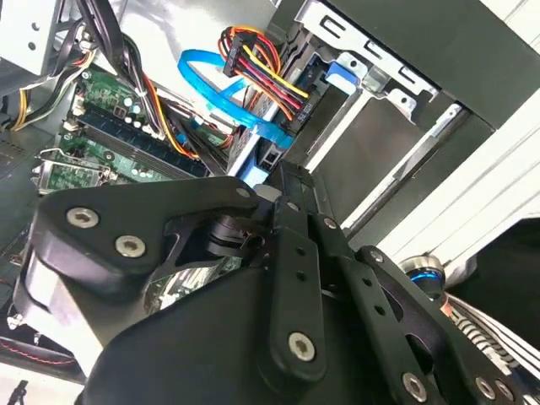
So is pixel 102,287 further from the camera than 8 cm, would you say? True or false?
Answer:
False
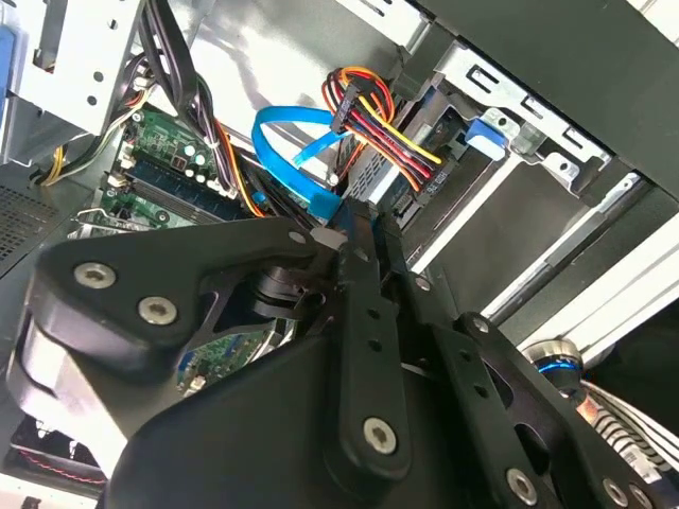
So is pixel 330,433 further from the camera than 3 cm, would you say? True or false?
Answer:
True
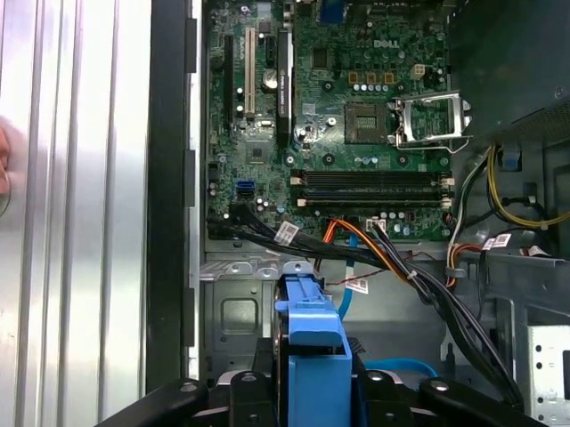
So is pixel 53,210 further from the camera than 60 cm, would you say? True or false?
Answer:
False
